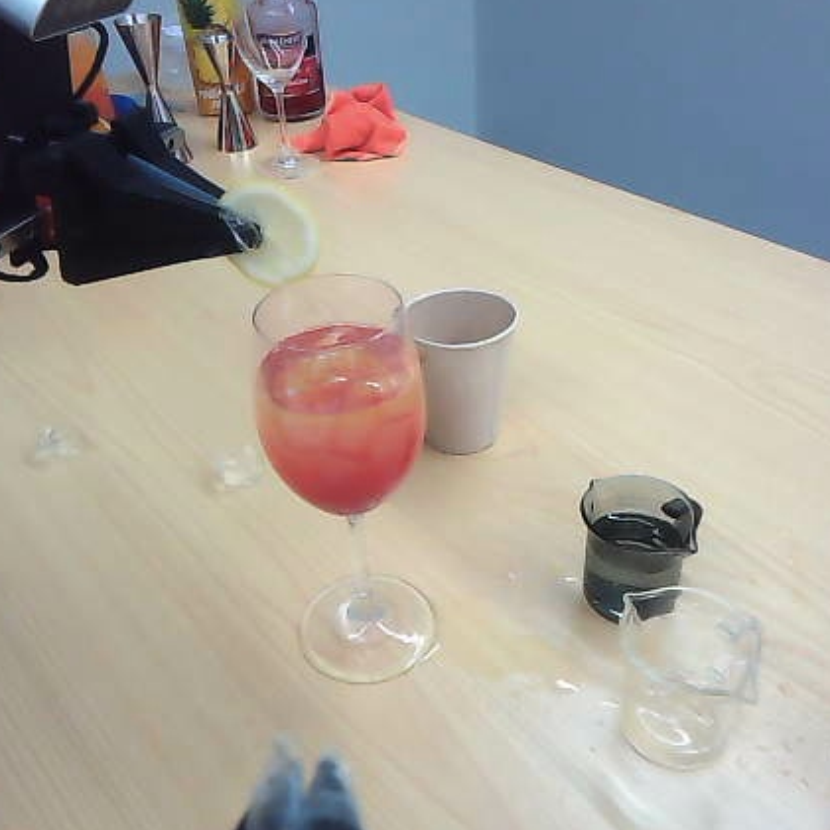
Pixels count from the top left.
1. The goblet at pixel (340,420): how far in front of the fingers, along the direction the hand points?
25.1 centimeters
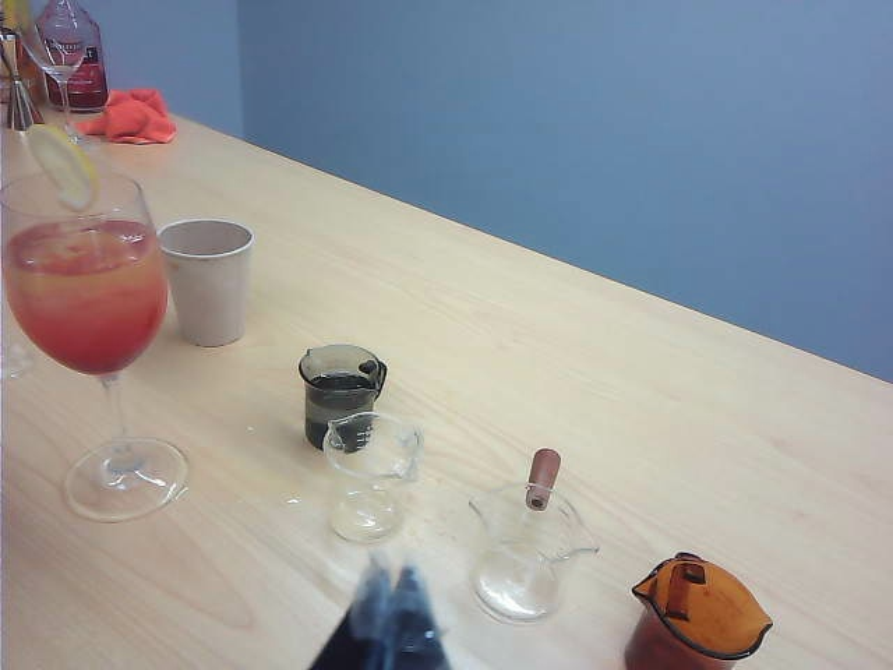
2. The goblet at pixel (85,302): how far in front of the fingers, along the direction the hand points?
21.3 centimeters
